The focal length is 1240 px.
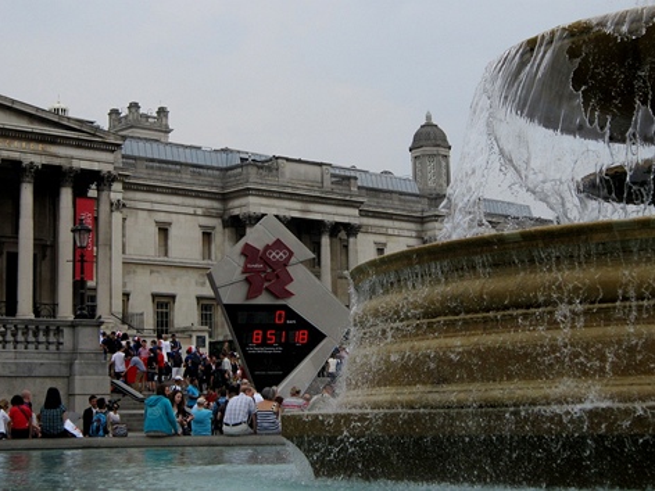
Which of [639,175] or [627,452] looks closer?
[627,452]

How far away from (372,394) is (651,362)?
1944mm

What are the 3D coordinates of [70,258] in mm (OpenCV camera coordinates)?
(-10297, 527, 49365)

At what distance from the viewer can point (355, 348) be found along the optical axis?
8.86m

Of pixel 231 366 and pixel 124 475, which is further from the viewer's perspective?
pixel 231 366

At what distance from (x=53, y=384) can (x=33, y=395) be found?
0.42 m

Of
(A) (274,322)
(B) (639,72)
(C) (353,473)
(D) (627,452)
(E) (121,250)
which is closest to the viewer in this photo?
(D) (627,452)

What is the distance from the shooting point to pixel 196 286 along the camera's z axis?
62.8 m

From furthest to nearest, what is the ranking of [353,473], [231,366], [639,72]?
[231,366], [639,72], [353,473]

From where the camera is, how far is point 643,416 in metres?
6.36

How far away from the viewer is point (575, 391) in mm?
6933

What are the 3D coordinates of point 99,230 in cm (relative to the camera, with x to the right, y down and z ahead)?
(-947, -60, 5120)

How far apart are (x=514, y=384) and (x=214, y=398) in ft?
61.2

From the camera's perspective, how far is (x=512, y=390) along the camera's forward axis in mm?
7152

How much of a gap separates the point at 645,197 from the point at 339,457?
12.0 feet

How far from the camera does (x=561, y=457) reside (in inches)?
265

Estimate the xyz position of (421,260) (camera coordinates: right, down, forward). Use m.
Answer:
(0.62, 0.10, 8.21)

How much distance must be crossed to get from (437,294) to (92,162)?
43210 mm

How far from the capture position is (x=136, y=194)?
2380 inches

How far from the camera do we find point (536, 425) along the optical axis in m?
6.74

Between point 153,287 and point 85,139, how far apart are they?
13140 mm

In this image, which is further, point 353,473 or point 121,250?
point 121,250

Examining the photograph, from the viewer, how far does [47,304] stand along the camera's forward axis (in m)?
49.9
